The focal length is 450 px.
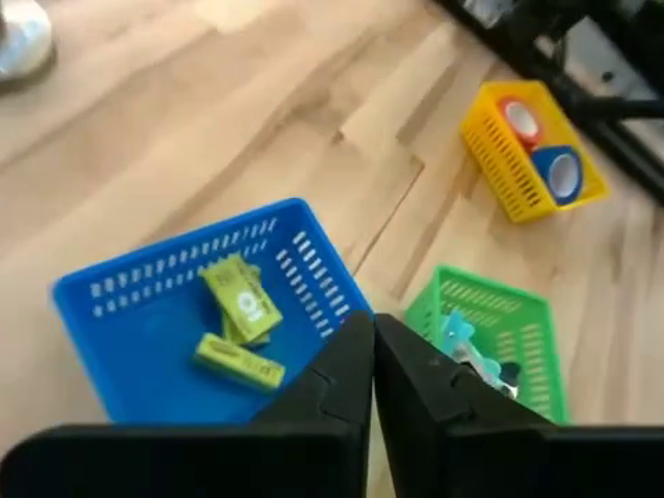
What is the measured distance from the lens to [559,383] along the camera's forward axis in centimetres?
32.5

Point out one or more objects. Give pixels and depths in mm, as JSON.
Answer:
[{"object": "yellow bin", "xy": [524, 150], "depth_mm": 491}]

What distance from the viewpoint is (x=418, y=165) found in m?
0.467

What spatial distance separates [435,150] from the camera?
489 mm

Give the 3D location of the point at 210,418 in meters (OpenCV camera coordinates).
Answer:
(-0.074, 0.103, 0.270)

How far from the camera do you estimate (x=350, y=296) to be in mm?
290

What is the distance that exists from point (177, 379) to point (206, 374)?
1.8 cm

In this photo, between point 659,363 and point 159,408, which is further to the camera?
point 659,363

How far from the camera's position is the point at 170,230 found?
0.315 metres

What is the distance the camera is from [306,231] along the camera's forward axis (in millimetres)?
300

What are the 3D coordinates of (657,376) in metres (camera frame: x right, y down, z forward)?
(0.359, 0.141, 0.488)

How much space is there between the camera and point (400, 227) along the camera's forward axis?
16.32 inches

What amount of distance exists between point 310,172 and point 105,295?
0.207 metres

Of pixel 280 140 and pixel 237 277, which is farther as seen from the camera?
pixel 280 140

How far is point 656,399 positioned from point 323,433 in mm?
574

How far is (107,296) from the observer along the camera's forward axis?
24.6 cm

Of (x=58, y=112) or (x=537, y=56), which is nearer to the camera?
(x=58, y=112)

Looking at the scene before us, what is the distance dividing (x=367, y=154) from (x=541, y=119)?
237 millimetres
